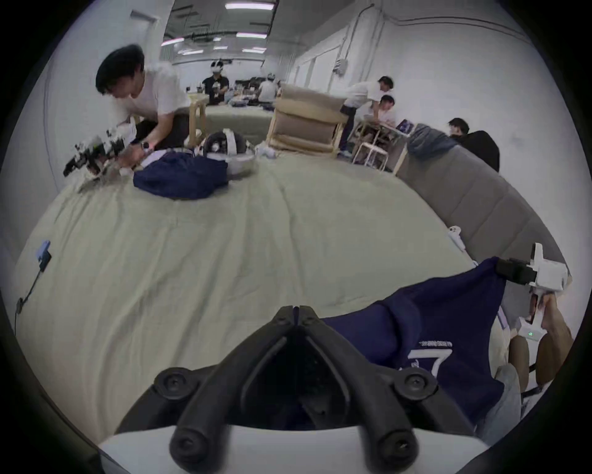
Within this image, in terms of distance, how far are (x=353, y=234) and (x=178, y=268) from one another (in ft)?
1.31

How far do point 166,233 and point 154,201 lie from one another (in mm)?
152

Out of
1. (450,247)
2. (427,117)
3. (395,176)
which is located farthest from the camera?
(427,117)

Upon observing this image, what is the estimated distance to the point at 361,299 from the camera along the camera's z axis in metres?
0.31

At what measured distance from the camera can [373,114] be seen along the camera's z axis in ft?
6.44

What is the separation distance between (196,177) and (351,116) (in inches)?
105.51

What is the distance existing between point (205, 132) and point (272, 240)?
1.12 metres

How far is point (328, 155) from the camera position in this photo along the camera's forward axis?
1.22m

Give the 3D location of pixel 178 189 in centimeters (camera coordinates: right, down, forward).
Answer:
(-30.7, -12.5, 38.2)

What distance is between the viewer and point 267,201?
0.46 meters

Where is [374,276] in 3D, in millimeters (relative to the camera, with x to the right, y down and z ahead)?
(169, 85, 352)

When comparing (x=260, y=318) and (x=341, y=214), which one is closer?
(x=260, y=318)

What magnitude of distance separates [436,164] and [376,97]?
6.321ft

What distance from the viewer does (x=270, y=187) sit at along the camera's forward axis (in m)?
0.51

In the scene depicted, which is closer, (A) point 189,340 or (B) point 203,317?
(A) point 189,340

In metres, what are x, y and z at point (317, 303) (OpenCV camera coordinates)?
(0.037, 0.112, 0.284)

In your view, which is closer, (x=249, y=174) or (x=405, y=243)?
(x=405, y=243)

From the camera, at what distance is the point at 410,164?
0.85 meters

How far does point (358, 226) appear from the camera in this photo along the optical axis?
467 mm

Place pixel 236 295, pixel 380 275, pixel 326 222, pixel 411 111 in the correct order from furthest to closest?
pixel 411 111 > pixel 326 222 > pixel 380 275 > pixel 236 295

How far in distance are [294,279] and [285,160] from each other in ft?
1.86

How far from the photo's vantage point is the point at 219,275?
0.914 feet

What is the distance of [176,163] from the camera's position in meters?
0.42
